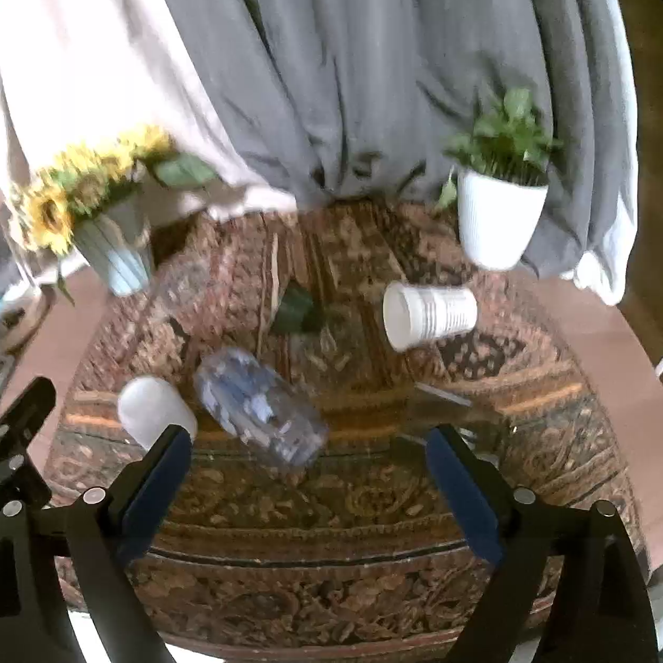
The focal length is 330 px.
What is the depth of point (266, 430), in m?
0.241
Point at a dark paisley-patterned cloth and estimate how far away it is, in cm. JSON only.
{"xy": [346, 558], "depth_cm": 21.5}
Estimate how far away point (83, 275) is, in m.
0.590
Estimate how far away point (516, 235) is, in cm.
38.3
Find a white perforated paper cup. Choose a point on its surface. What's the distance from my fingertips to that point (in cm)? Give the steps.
Where the fingertips would meet: pixel (310, 427), depth ~ 12.9 cm
White perforated paper cup: pixel (420, 315), depth ~ 31.1 cm
Ahead = object depth - fingertip depth = 31.1 - 12.9 = 18.2 cm
Right of the fingertips ~ 11.1 cm
Down from the fingertips ~ -5.9 cm
Straight-line distance = sqrt(ahead**2 + right**2 + down**2) = sqrt(18.2**2 + 11.1**2 + (-5.9)**2) = 22.1 cm
